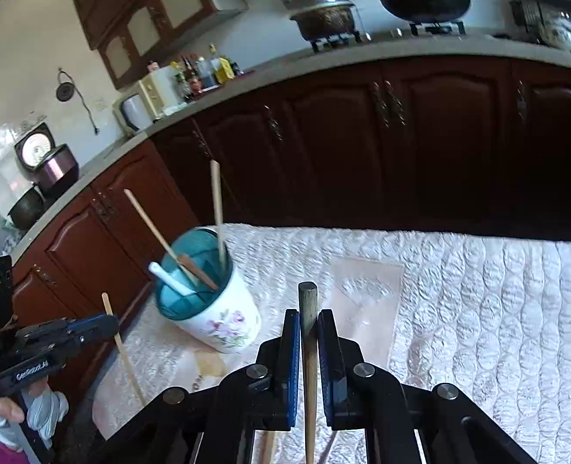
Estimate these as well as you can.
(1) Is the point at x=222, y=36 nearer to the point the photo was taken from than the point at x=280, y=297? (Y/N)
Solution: N
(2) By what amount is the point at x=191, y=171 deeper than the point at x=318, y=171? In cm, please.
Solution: About 31 centimeters further away.
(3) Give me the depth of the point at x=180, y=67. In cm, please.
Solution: Approximately 122 centimeters.
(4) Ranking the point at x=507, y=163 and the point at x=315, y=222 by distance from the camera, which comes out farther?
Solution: The point at x=315, y=222 is the farther one.
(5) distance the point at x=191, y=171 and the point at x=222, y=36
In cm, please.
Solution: Approximately 87 centimeters.
